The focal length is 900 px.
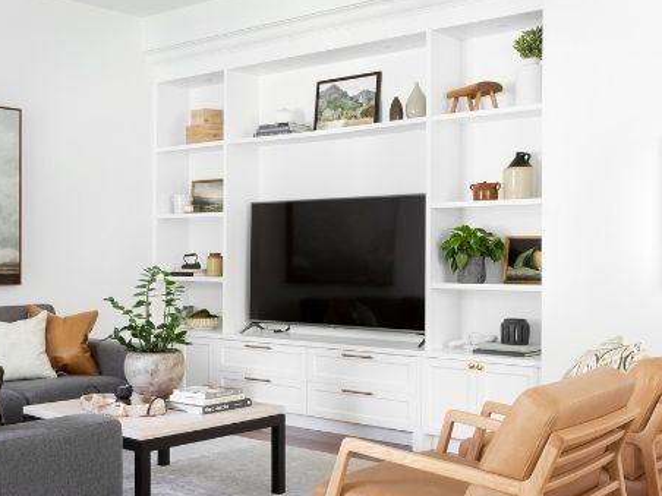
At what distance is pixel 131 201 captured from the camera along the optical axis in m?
6.82

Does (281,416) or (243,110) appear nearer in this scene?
(281,416)

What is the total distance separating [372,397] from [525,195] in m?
1.54

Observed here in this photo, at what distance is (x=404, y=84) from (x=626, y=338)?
230 centimetres

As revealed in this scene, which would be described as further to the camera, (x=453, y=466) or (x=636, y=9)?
(x=636, y=9)

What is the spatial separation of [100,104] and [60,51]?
486 mm

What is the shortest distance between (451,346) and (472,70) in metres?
1.74

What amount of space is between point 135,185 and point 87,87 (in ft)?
2.73

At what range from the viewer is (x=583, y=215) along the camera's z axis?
16.0 feet

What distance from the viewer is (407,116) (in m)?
5.79

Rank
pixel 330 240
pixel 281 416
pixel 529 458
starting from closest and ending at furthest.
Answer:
1. pixel 529 458
2. pixel 281 416
3. pixel 330 240

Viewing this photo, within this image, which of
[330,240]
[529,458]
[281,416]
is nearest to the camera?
[529,458]

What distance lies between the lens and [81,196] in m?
6.43

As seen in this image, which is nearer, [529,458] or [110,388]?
[529,458]

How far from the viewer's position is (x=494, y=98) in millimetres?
5503

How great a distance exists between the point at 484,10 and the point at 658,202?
61.6 inches

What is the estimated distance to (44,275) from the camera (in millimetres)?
6151

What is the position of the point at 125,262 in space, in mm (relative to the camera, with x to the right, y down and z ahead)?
(-1572, 112, 6747)

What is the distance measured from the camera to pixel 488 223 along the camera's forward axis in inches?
225

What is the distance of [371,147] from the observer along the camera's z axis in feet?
20.5

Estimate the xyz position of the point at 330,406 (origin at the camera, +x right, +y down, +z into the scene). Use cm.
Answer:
(-1, 104, 590)

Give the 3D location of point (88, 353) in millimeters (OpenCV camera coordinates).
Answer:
(-1506, 655, 5454)

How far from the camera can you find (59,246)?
6.26 metres
